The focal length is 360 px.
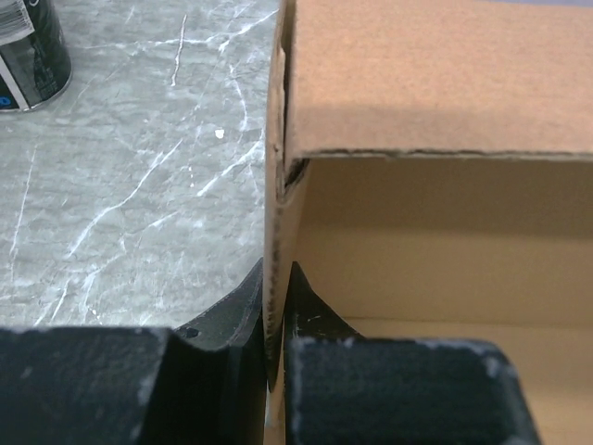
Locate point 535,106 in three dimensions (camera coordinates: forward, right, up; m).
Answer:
(0.071, 0.047, 0.023)

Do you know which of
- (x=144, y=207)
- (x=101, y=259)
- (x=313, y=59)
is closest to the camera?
(x=313, y=59)

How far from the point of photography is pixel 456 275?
19.9cm

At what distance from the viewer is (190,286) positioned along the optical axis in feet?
0.872

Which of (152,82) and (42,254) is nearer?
(42,254)

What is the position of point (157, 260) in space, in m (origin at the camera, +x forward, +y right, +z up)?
(0.267, -0.101, -0.026)

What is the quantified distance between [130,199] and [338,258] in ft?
0.593

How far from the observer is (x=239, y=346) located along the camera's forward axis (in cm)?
7.0

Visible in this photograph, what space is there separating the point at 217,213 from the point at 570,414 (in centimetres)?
27.2

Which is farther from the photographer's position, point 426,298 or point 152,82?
point 152,82

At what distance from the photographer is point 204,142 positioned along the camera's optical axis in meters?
0.323

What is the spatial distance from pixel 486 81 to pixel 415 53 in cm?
1.6

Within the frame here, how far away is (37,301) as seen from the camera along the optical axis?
233 millimetres

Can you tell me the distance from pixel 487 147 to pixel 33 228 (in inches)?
11.28

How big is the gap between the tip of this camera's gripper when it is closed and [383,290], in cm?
8.3

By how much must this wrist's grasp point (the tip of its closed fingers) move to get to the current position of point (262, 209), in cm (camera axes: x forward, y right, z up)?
(16.2, -2.2, 3.0)

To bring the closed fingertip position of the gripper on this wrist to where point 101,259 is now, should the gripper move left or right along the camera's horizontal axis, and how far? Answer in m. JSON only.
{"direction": "left", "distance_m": 0.131}

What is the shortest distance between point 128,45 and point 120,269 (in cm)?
22.5

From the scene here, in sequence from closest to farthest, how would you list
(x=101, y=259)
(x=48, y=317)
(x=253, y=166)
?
1. (x=48, y=317)
2. (x=101, y=259)
3. (x=253, y=166)

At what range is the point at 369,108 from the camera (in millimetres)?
69

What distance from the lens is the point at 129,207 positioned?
10.92 inches

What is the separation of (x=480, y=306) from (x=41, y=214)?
0.302 m

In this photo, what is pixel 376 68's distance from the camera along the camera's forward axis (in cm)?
7.6

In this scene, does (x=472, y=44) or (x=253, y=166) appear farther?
(x=253, y=166)

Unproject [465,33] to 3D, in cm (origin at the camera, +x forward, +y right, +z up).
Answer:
(8.4, 4.0, 4.5)

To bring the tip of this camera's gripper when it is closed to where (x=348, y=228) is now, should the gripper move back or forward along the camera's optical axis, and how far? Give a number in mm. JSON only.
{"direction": "forward", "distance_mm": 24}

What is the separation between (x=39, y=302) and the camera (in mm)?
233
